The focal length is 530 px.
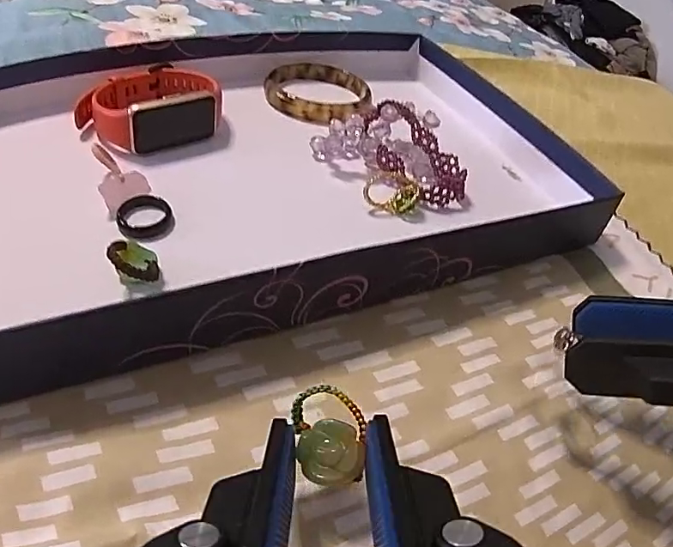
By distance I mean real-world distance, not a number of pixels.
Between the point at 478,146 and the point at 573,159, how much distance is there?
0.06 meters

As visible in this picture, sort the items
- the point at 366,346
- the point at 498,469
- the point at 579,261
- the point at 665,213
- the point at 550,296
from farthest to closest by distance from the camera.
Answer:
the point at 665,213
the point at 579,261
the point at 550,296
the point at 366,346
the point at 498,469

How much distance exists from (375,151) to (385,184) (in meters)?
0.02

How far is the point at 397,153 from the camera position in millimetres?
253

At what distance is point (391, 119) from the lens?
25.4cm

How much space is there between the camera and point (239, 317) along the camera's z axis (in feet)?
0.51

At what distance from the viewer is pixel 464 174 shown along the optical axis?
0.25 meters

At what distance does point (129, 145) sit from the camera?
8.69 inches

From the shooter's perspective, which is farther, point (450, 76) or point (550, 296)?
point (450, 76)

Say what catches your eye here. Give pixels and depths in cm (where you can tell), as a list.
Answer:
- watch (157, 120): 22.0 cm
- patterned bedspread (63, 502): 11.7 cm
- green jade ring (330, 452)

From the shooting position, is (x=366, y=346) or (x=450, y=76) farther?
(x=450, y=76)

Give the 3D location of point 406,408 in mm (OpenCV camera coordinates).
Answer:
(22, 42, 162)

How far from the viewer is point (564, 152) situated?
0.26 m

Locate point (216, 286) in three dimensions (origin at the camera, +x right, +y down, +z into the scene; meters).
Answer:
(-0.033, 0.003, 0.142)

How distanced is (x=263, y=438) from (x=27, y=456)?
0.07 meters

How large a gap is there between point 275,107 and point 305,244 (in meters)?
0.11

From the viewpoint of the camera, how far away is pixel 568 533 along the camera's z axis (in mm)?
137

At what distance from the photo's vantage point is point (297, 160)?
0.25 meters
